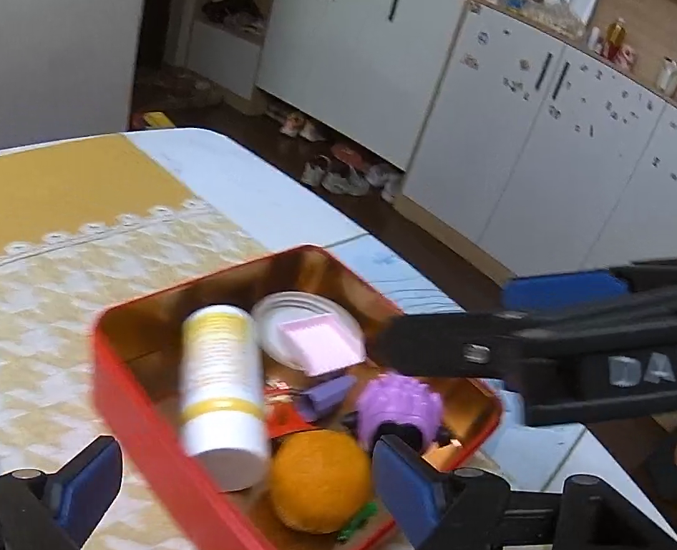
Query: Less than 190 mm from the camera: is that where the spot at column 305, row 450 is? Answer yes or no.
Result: No
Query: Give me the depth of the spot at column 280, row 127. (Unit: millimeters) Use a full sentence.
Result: The estimated depth of the spot at column 280, row 127 from the camera is 2707 mm.
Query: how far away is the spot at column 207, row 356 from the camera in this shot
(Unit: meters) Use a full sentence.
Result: The spot at column 207, row 356 sits 0.283 m from the camera.
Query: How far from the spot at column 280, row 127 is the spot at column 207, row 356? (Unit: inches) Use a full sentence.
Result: The direct distance between the spot at column 207, row 356 and the spot at column 280, row 127 works out to 101.0 in.
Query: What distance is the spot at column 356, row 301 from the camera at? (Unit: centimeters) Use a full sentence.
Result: The distance from the camera to the spot at column 356, row 301 is 37.5 cm.
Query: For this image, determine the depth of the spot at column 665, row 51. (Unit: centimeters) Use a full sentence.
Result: The camera sees the spot at column 665, row 51 at a depth of 162.3 cm.
